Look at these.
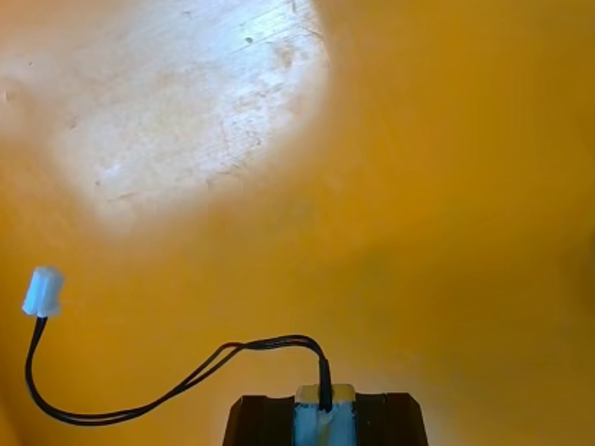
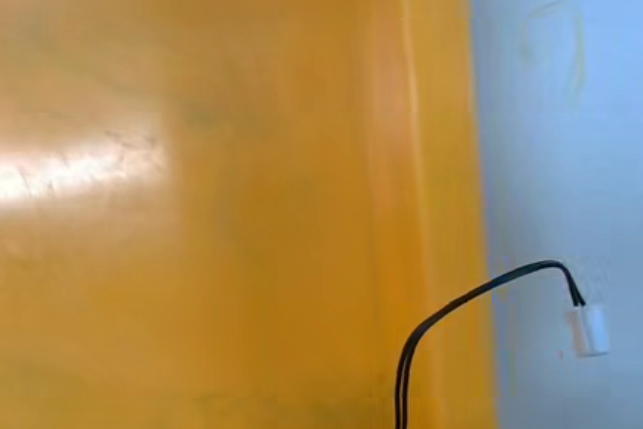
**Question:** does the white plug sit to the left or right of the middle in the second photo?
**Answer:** right

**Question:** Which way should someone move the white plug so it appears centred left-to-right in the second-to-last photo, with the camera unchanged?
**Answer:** right

